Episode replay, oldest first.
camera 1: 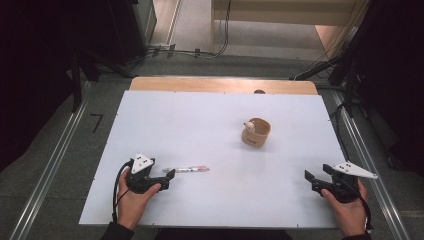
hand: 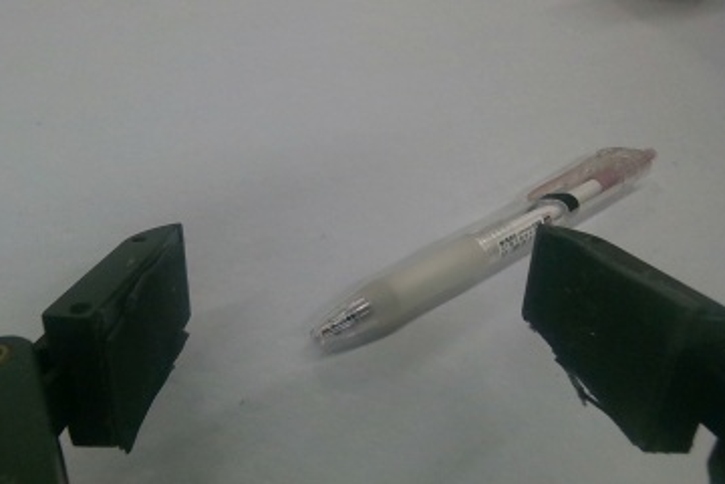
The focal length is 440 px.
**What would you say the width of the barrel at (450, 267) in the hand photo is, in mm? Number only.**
18

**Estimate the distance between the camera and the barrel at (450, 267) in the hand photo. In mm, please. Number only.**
132

